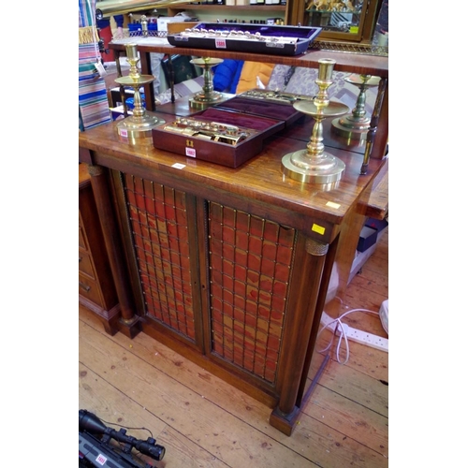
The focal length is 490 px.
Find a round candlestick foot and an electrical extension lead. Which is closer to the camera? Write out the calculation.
Round candlestick foot: pixel (313, 168), depth ≈ 112.4 cm
Electrical extension lead: pixel (350, 334), depth ≈ 181.2 cm
Depths: 112.4 < 181.2
Answer: round candlestick foot
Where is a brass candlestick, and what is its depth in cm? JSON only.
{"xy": [314, 151], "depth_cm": 113.0}
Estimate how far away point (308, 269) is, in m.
1.139
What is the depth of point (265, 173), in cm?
116.9
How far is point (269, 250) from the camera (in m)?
1.217
